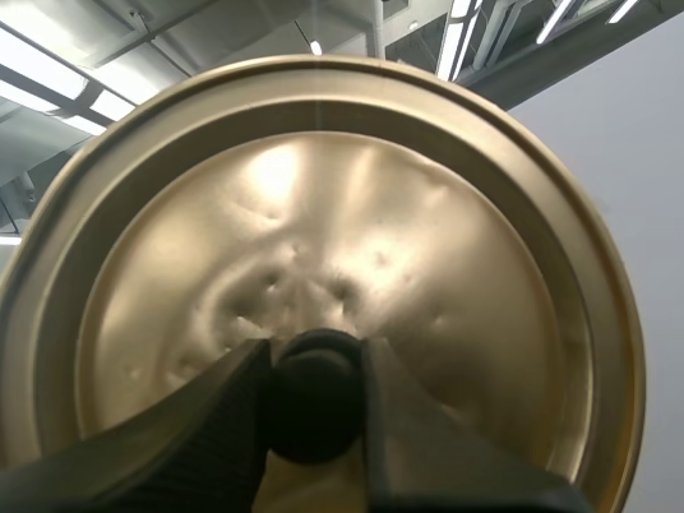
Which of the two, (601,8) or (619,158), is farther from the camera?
(601,8)

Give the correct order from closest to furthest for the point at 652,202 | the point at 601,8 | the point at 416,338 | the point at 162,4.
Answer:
1. the point at 416,338
2. the point at 652,202
3. the point at 162,4
4. the point at 601,8

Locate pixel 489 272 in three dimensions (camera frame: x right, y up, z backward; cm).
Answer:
(4.2, -0.4, -13.9)

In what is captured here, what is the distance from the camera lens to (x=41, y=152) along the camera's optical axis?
2.51 meters

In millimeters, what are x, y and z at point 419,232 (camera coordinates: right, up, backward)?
(22, 7, -141)

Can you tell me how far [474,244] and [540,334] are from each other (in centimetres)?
3.1

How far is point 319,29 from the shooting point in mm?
2468

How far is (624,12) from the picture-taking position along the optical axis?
318.1cm

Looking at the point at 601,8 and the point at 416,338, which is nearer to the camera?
the point at 416,338

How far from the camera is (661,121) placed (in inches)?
20.14

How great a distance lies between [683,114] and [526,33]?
3.32 meters

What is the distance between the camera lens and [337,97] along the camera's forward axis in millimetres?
140

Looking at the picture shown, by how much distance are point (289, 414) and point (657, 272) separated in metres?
0.51

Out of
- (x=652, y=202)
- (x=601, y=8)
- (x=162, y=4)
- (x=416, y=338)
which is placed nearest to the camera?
(x=416, y=338)

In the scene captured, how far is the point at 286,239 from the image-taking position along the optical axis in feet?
0.47

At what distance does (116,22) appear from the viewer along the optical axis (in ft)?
6.23

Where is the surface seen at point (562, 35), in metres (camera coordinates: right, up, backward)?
(1.534, 1.544, -3.306)

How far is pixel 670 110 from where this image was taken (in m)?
0.51

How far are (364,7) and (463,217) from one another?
8.578 feet

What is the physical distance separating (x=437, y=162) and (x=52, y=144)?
282.4 centimetres

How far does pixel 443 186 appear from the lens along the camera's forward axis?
14.3cm

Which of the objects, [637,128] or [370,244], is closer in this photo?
[370,244]
